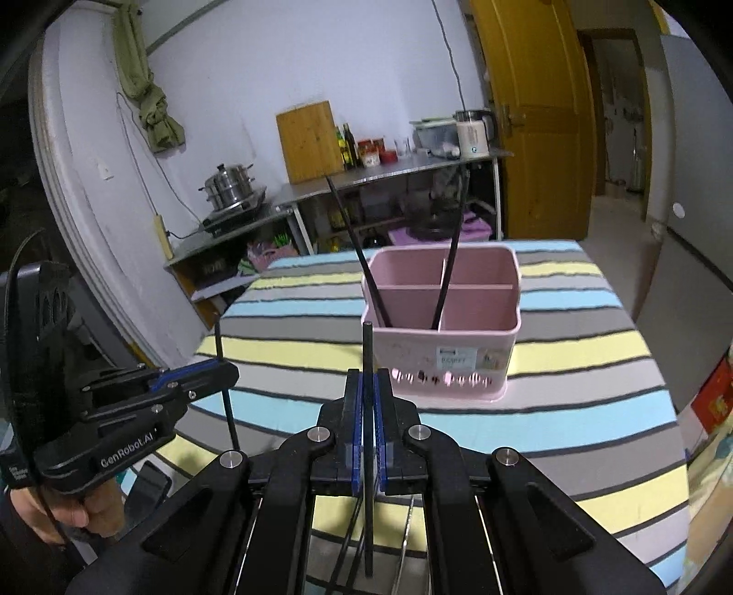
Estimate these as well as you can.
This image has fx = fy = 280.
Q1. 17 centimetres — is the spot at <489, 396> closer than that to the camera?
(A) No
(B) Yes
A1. A

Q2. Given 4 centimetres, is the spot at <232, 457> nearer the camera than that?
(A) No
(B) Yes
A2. A

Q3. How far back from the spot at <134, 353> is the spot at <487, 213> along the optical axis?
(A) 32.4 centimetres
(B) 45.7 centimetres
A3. A

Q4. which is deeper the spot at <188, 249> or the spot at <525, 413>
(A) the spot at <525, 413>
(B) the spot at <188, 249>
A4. B

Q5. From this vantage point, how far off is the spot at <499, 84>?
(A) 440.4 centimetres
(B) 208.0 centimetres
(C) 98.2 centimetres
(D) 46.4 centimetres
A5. C

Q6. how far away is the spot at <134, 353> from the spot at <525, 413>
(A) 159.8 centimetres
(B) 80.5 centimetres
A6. A

